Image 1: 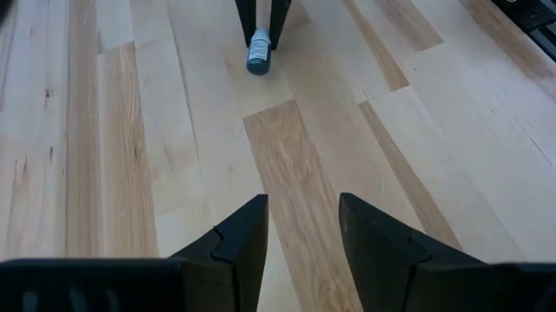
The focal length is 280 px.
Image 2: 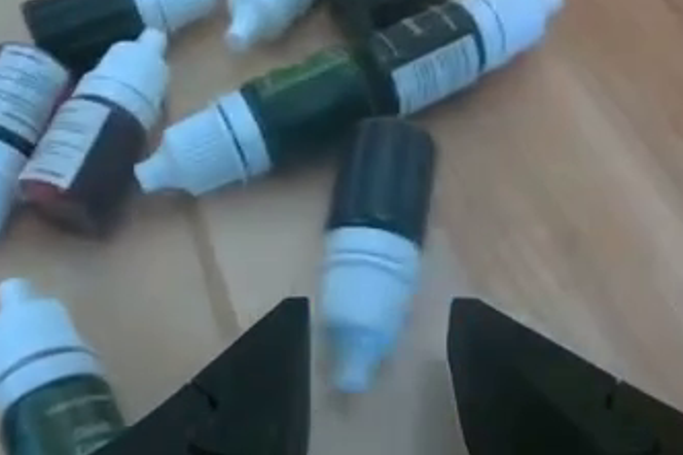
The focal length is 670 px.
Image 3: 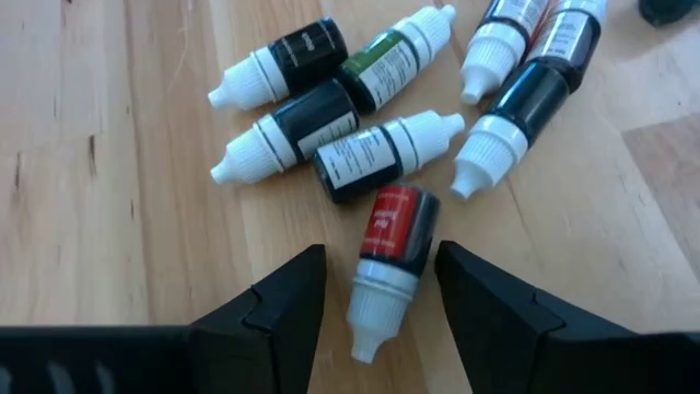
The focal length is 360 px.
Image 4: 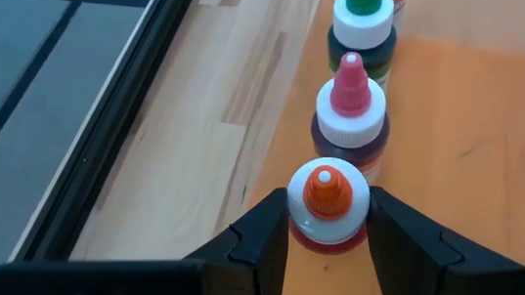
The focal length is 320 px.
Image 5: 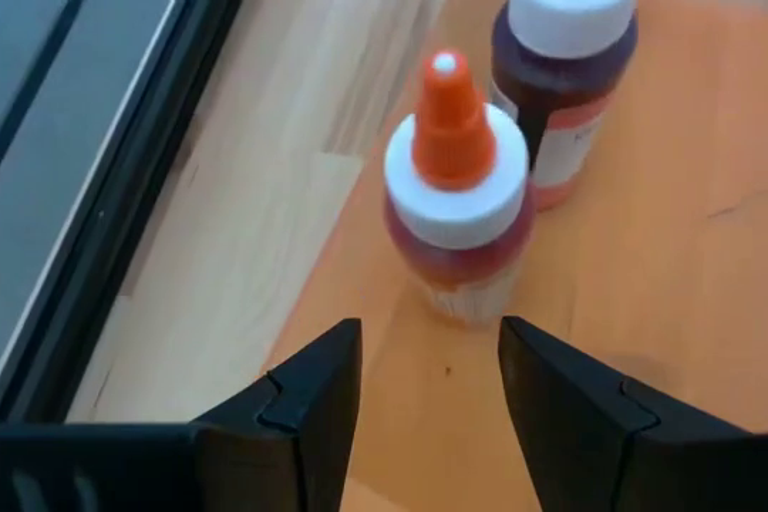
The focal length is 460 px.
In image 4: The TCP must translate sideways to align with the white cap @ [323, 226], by 0.3 centimetres to the left.
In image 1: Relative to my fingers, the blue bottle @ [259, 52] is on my left.
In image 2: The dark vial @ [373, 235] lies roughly 1.5 centimetres from the fingertips.
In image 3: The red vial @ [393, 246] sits 2.7 centimetres from the gripper's fingertips.
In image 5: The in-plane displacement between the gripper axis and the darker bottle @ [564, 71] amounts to 3.2 centimetres to the right and 6.0 centimetres up.
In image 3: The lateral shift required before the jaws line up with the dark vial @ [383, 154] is 0.2 centimetres to the left.
